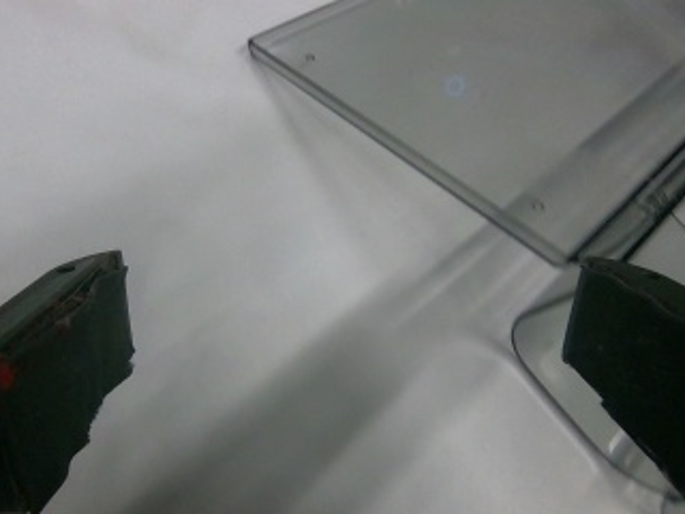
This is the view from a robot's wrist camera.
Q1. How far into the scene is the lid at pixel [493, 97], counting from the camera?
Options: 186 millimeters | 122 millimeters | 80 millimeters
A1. 186 millimeters

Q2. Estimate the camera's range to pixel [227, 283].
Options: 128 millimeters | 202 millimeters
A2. 128 millimeters

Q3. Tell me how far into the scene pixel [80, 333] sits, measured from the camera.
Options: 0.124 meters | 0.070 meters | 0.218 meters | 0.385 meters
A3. 0.070 meters

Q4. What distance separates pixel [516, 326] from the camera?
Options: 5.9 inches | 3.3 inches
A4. 5.9 inches

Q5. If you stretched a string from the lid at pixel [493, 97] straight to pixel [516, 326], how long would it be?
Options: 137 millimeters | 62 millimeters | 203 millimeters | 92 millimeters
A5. 92 millimeters

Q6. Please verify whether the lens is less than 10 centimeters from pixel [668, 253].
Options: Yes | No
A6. No

